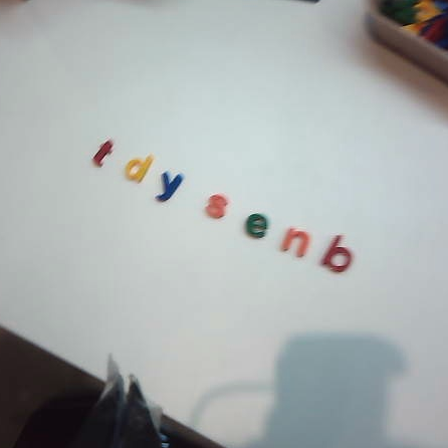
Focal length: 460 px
**Question:** Is the red letter at (334, 250) less than 500 millimeters from where the fingers end?
**Answer:** Yep

